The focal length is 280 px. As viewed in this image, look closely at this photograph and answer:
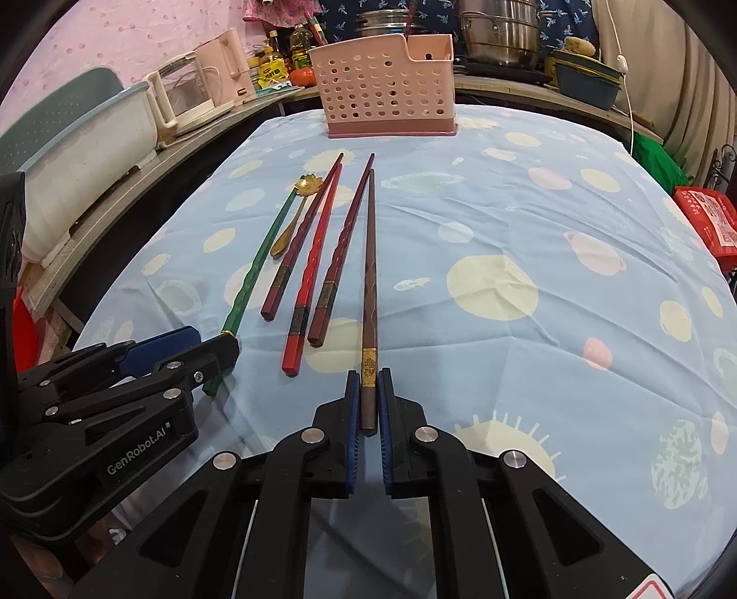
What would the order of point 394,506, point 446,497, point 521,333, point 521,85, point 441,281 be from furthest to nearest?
1. point 521,85
2. point 441,281
3. point 521,333
4. point 394,506
5. point 446,497

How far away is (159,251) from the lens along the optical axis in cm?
25.3

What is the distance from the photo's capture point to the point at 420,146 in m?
0.29

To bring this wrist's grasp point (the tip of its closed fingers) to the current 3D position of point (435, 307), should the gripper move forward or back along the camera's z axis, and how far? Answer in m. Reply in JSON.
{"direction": "forward", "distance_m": 0.020}

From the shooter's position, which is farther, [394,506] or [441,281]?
[441,281]

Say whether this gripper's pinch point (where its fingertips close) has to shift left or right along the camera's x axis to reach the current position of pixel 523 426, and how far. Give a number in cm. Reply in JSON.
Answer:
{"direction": "right", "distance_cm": 6.5}

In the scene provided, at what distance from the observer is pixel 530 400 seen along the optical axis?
0.360 feet

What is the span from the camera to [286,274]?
182 mm

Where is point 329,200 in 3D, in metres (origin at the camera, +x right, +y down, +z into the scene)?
(-0.036, -0.095, 0.235)

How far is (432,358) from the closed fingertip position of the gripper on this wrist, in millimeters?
31

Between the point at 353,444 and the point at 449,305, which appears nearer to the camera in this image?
the point at 353,444

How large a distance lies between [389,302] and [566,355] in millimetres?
100

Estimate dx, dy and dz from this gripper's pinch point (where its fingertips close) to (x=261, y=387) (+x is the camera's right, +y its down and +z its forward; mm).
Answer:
(-57, 3, 7)

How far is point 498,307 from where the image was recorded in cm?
14.3

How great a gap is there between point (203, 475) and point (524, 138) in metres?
0.44

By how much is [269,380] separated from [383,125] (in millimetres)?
350

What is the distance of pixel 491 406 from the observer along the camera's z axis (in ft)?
0.37

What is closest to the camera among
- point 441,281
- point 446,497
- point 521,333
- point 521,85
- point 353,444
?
point 446,497

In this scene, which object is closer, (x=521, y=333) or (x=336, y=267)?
(x=521, y=333)

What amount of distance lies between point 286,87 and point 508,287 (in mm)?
866

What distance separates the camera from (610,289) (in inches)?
5.33

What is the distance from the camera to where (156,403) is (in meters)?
0.07

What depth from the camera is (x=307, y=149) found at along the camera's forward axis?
0.34m

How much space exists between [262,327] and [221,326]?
0.03m

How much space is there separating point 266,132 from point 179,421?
23.31 inches

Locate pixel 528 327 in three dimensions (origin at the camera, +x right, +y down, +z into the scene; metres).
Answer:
(0.082, 0.009, 0.132)

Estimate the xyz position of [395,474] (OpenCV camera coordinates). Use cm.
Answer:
(0.6, 4.0, 6.1)
